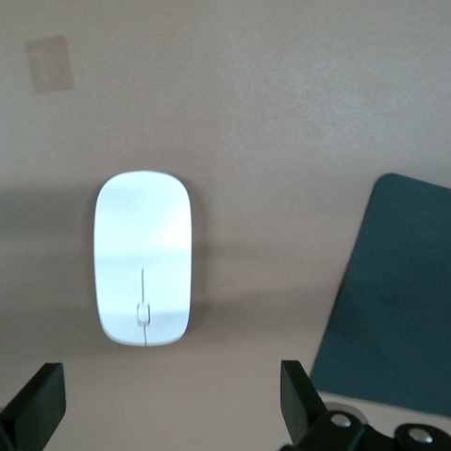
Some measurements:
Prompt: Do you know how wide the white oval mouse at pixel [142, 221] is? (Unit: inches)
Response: 2.3 in

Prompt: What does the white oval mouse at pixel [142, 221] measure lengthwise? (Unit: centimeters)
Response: 11.3 cm

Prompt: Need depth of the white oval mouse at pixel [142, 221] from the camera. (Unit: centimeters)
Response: 21.8 cm

